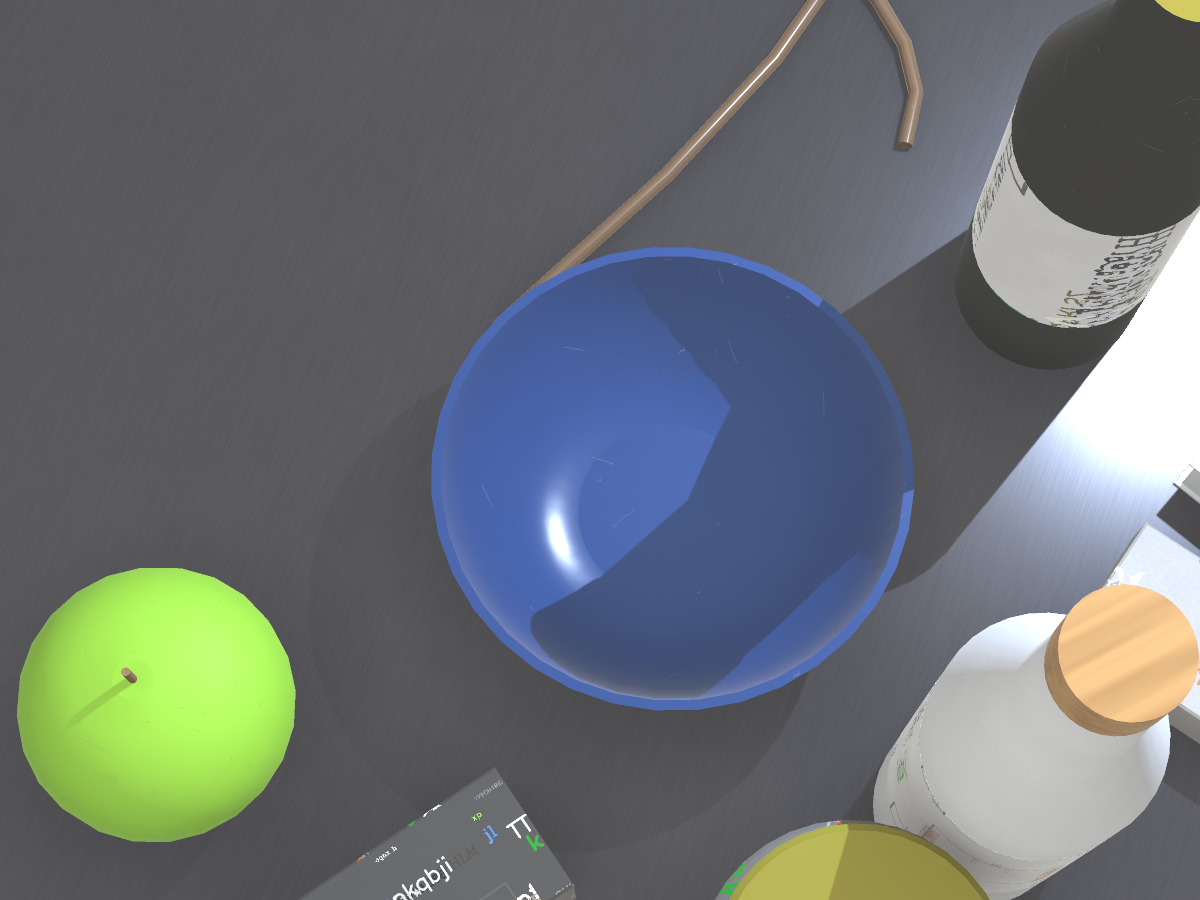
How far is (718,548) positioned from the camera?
0.741 meters

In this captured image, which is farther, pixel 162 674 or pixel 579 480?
pixel 579 480

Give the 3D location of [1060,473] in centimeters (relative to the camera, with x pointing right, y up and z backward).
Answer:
(14.8, -0.8, -75.2)

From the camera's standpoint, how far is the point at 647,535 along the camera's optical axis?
74.2cm

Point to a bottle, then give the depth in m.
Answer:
(1042, 737), 0.539 m

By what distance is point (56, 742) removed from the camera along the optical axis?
0.662 meters

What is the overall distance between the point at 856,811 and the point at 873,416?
0.122 meters

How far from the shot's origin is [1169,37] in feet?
1.879

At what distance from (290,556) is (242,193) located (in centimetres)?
12.6

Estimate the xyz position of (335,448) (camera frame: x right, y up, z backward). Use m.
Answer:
(-0.085, 0.000, -0.756)

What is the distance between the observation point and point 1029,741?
1.799 ft

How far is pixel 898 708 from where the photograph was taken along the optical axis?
0.730 metres

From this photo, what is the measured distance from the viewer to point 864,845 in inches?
23.95

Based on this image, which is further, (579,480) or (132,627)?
(579,480)

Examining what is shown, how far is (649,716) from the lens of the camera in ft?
2.394

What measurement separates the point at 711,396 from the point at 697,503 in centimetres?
3.5

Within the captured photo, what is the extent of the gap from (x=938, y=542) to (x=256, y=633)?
0.717ft
